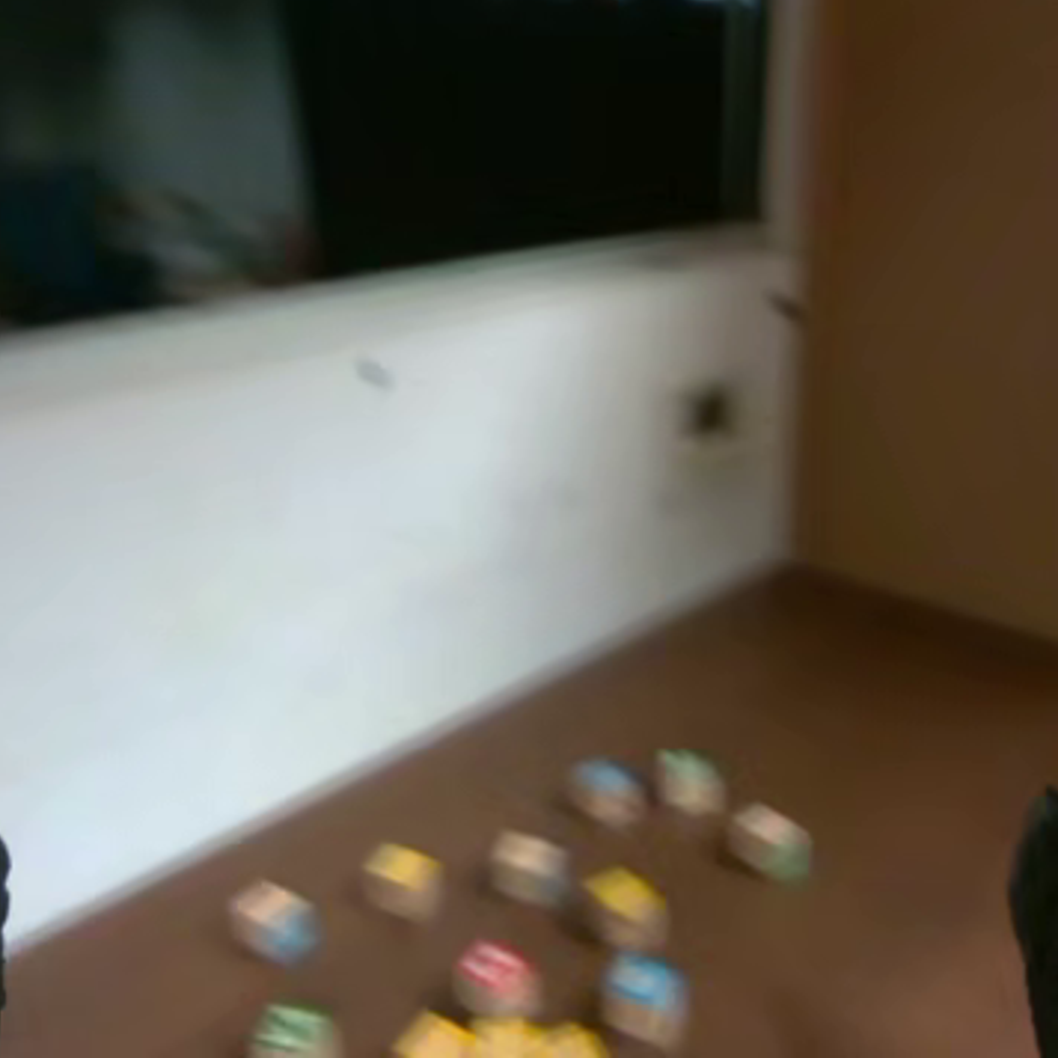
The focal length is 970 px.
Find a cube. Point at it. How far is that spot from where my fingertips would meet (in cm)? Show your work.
Where the fingertips would meet: at (466, 866), depth ~ 9.5 cm
Cube: at (274, 919), depth ~ 64.8 cm
Forward = object depth - fingertip depth = 64.8 - 9.5 = 55.3 cm
Right of the fingertips ~ -13.5 cm
Down from the fingertips ~ 23.2 cm
Distance = sqrt(forward**2 + right**2 + down**2) = sqrt(55.3**2 + (-13.5)**2 + 23.2**2) = 61.5 cm
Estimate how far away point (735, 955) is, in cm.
62.0
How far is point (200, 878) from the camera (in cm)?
72.0
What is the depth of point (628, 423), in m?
0.899
